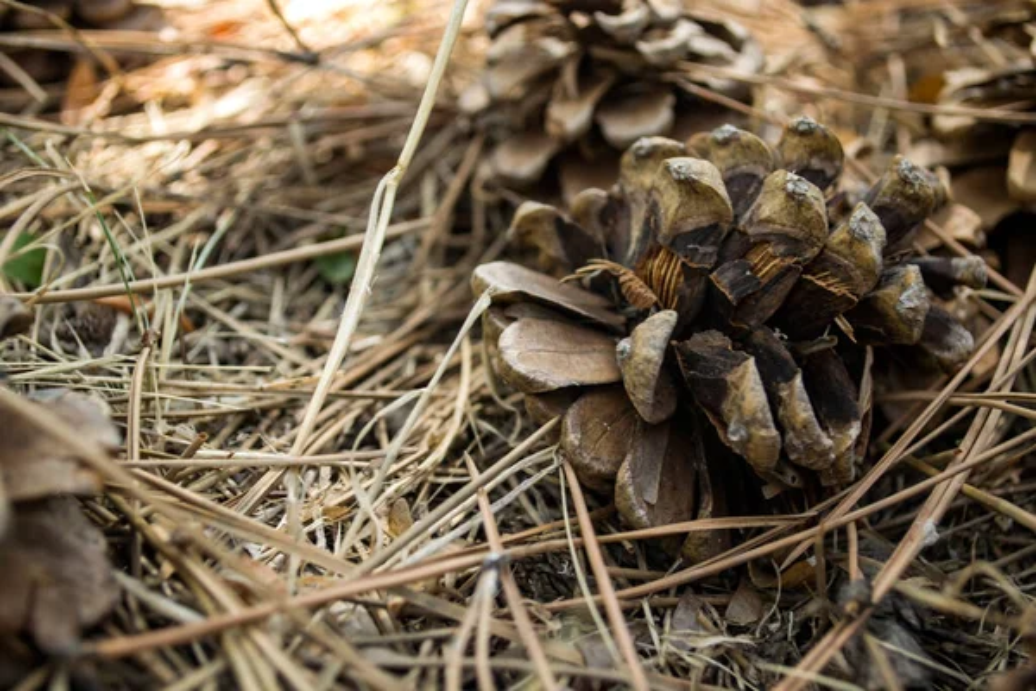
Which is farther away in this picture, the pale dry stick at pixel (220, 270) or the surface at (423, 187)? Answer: surface at (423, 187)
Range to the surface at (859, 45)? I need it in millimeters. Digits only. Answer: 310
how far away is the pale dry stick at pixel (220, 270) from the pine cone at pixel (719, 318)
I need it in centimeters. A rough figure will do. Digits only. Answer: 9
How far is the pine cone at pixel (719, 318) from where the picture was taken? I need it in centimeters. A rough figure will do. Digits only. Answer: 21
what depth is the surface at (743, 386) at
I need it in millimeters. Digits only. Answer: 189
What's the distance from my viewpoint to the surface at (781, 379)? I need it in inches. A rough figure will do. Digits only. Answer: 8
